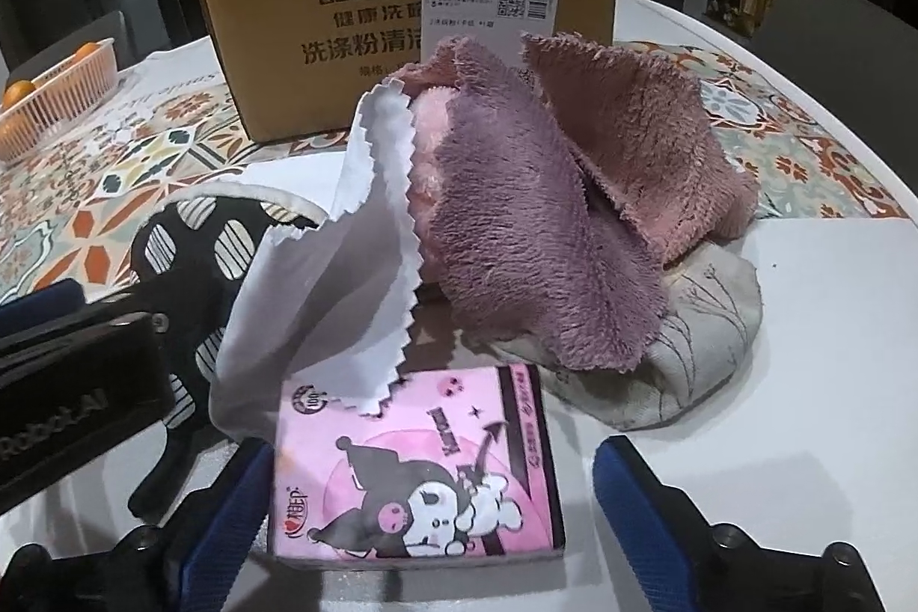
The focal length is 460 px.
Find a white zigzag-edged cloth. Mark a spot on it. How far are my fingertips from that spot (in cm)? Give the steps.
Where the fingertips would meet: at (437, 441), depth: about 12.9 cm
White zigzag-edged cloth: at (352, 277), depth: about 11.4 cm
Forward = object depth - fingertip depth = 11.4 - 12.9 = -1.5 cm
Right of the fingertips: about -2.2 cm
Down from the fingertips: about -4.6 cm
Straight-line distance = sqrt(forward^2 + right^2 + down^2) = sqrt((-1.5)^2 + (-2.2)^2 + (-4.6)^2) = 5.3 cm
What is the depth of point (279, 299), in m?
0.11
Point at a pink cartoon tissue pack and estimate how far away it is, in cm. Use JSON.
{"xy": [419, 465], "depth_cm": 10.4}
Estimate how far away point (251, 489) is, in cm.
9.4
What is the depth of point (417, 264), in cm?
11.6
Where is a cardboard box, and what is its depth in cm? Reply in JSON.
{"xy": [405, 16], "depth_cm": 21.0}
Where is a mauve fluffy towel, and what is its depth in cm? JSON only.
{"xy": [561, 218], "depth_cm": 11.0}
